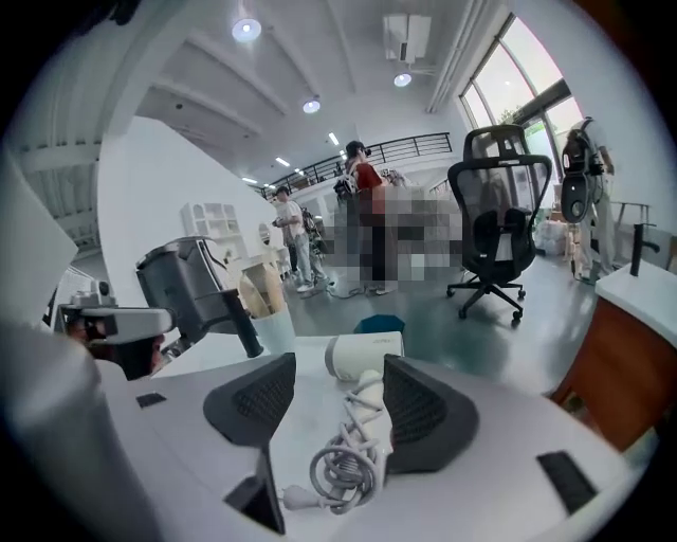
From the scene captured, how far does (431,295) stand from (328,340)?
4.272 ft

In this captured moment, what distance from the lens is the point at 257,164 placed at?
205.31 inches

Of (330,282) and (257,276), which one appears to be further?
(330,282)

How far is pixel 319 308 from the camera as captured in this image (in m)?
1.729

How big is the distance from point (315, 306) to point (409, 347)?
3.878 feet

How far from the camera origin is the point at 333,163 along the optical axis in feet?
17.559

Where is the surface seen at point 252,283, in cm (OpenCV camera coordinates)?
(-16.9, 2.0, 28.5)

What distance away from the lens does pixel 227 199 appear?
2458mm

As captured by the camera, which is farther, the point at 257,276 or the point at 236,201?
the point at 236,201

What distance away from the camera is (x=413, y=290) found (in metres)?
1.529

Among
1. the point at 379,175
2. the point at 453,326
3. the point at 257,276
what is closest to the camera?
the point at 257,276

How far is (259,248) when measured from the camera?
123.67 inches

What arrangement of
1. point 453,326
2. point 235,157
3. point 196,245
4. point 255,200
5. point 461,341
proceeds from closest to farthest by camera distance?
point 461,341 < point 453,326 < point 196,245 < point 255,200 < point 235,157

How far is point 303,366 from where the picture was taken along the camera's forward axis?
303mm

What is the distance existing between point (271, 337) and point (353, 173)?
1.467 m

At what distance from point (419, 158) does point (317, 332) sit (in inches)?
251.35

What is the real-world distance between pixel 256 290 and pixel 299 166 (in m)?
6.984

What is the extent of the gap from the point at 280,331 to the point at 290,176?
6.933m

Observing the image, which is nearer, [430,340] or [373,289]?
[430,340]

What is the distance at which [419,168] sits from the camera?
4.726 m

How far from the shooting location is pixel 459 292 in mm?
1231

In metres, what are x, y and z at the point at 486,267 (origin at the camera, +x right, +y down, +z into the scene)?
(0.837, -0.033, 0.719)

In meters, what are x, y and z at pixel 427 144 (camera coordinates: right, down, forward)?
(3.138, -4.574, 4.307)
